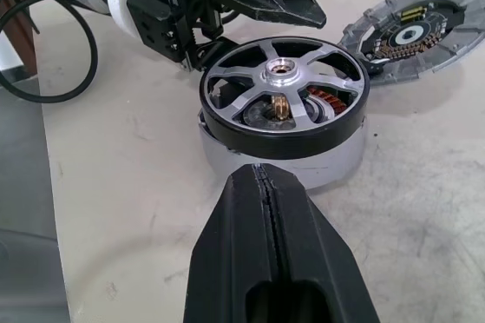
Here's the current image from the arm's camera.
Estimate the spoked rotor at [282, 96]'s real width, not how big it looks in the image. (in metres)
Something like 0.081 m.
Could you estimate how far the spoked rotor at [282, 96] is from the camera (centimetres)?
Its depth is about 16.7 cm.
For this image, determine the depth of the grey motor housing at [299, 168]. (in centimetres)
Approximately 16.7 cm.
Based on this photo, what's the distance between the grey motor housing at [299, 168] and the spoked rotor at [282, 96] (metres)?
They're about 0.036 m apart.
